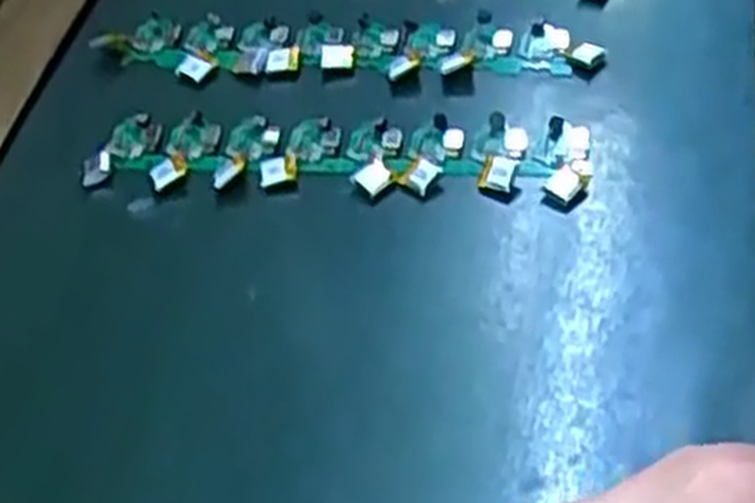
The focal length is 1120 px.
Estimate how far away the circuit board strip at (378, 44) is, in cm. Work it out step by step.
Endpoints: (93, 47), (606, 51)
Physical size ~ 25.1 cm
Size in pixels = sqrt((606 - 93)**2 + (51 - 47)**2) = 513 px
Distance from the camera = focal length * physical size / size in pixels = 1120 * 25.1 / 513 = 54.8 cm
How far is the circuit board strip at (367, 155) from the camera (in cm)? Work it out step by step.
Endpoints: (86, 158), (594, 174)
Physical size ~ 22.7 cm
Size in pixels = sqrt((594 - 86)**2 + (174 - 158)**2) = 508 px
Distance from the camera = focal length * physical size / size in pixels = 1120 * 22.7 / 508 = 50.0 cm
